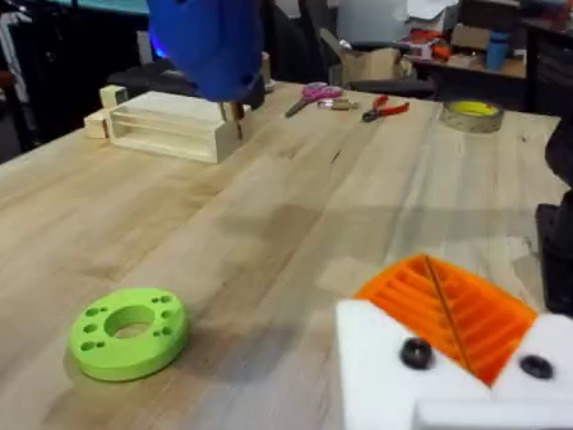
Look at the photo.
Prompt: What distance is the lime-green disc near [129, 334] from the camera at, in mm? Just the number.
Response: 375

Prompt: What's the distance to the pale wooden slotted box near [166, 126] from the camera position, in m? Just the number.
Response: 0.677

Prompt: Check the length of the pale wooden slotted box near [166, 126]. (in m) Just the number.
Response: 0.199

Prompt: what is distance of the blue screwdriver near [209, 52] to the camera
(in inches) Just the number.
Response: 7.7

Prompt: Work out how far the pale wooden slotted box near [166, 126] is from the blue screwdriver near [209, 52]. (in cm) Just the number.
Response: 51.7

